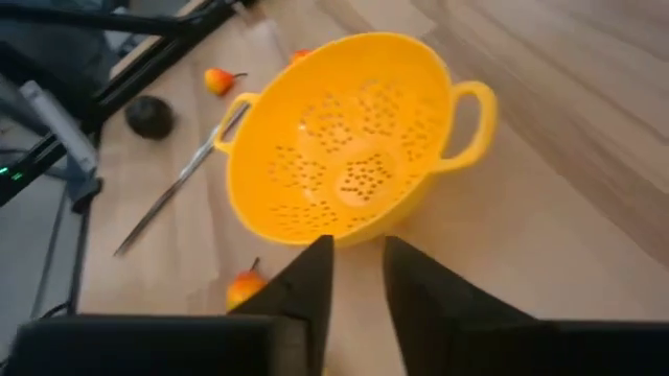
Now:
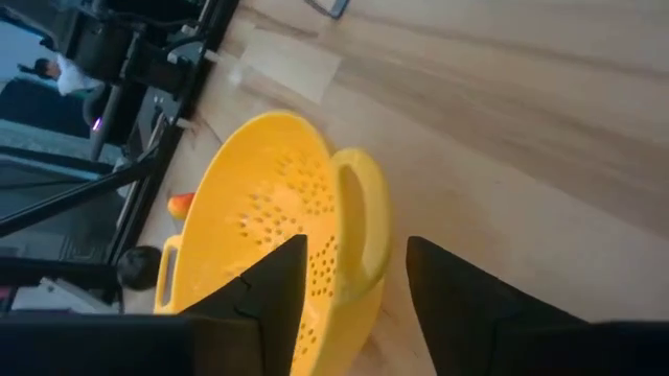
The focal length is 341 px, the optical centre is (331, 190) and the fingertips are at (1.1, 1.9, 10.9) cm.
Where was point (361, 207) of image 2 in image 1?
[469, 120]
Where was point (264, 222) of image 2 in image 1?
[323, 121]
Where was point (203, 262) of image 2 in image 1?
[265, 128]
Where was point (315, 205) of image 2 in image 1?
[374, 125]
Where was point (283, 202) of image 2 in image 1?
[349, 111]
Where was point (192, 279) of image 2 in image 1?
[254, 133]
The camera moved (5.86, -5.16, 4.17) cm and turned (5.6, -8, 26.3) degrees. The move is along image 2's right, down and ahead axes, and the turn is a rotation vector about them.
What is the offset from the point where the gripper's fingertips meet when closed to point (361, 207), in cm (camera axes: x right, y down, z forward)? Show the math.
Match in image 1: (469, 120)
Lens distortion: small
Without the rotation = (469, 120) rotated by (-5.6, 8, -26.3) degrees = (481, 83)
Parallax in y = 83 - 207 = -124 px
Pixels from centre = 83 - 190 = -107 px
Depth = (focal length * move down - pixels from centre * move ahead) / parallax = (341 * (-5.16) - (-107) * 4.17) / (-124) = (-1759.56 - (-446.19)) / (-124) = -1313.37 / (-124) = 10.6 cm
Right of the camera = (x - centre x) * depth / focal length = (361 - 331) * 10.6 / 341 = 0.9 cm
Down from the camera = (y - centre y) * depth / focal length = (207 - 190) * 10.6 / 341 = 0.5 cm
From the fingertips = (right, down, depth) - fingertips = (0.9, 0.5, 10.6) - (1.1, 1.9, 10.9) = (-0.2, -1.4, -0.3) cm
Is that point where the fingertips would close? maybe
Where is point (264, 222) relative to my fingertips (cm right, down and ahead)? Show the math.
Match in image 1: (323, 121)
Lens distortion: small
Without the rotation = (323, 121) rotated by (-5.6, 8, -26.3) degrees = (347, 154)
Parallax in x = 347 - 264 = 83 px
Pixels from centre = 347 - 331 = 16 px
Depth = (focal length * move right - pixels from centre * move ahead) / parallax = (341 * 5.86 - 16 * 4.17) / 83 = (1998.26 - 66.72) / 83 = 1931.54 / 83 = 23.3 cm
Right of the camera = (x - centre x) * depth / focal length = (264 - 331) * 23.3 / 341 = -4.6 cm
Down from the camera = (y - centre y) * depth / focal length = (222 - 190) * 23.3 / 341 = 2.2 cm
From the fingertips = (right, down, depth) - fingertips = (-4.6, 2.2, 23.3) - (1.1, 1.9, 10.9) = (-5.7, 0.3, 12.4) cm
Is that point where the fingertips would close? no
